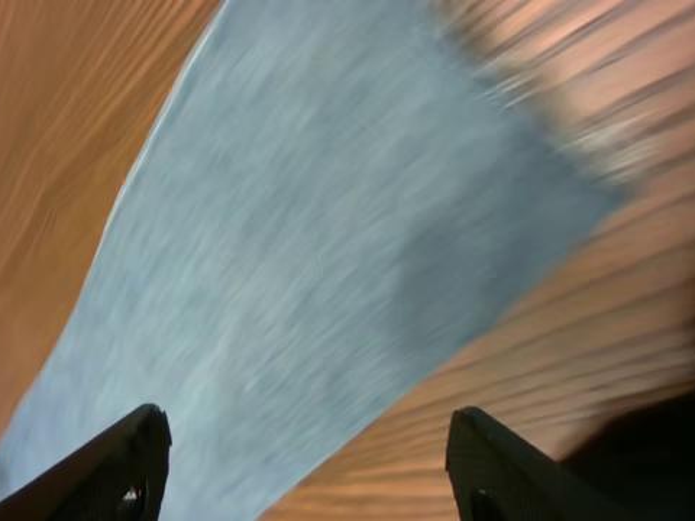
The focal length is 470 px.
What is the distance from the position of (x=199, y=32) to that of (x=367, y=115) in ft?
0.288

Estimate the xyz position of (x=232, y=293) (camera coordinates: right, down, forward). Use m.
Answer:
(-0.056, 0.016, 0.224)

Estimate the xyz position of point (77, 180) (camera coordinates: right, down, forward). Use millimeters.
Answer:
(-162, -48, 268)

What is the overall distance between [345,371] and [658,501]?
110mm

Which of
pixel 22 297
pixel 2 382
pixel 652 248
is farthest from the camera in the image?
pixel 2 382

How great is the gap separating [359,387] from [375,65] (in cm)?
12.6

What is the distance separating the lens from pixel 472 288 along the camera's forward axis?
0.537 ft

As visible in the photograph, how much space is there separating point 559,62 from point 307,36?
0.280ft

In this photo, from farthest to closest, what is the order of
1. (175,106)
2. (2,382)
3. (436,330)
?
(2,382), (175,106), (436,330)

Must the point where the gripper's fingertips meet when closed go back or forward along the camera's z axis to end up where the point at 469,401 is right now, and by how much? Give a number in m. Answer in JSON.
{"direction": "forward", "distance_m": 0.081}

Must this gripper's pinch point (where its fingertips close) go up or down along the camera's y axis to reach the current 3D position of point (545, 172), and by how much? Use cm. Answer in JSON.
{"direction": "up", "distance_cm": 6.0}

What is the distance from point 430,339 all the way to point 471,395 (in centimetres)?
2.4

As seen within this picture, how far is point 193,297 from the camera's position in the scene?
0.787 ft

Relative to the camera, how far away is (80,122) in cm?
25.1

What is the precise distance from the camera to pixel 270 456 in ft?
0.793

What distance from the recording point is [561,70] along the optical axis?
134 mm

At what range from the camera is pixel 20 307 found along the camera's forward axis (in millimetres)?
353

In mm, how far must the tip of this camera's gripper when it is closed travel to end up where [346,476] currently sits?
139

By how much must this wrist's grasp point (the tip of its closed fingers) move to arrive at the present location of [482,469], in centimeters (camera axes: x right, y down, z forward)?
(3.1, 0.0, -1.4)

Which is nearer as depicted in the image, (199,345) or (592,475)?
(592,475)

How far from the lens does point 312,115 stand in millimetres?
177

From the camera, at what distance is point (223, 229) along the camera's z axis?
0.216m

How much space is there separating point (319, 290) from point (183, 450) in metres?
0.163

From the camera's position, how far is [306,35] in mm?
169

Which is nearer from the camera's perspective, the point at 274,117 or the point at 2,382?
the point at 274,117

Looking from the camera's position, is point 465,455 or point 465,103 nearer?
point 465,455

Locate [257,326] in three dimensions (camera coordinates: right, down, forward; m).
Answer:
(-0.043, 0.031, 0.221)
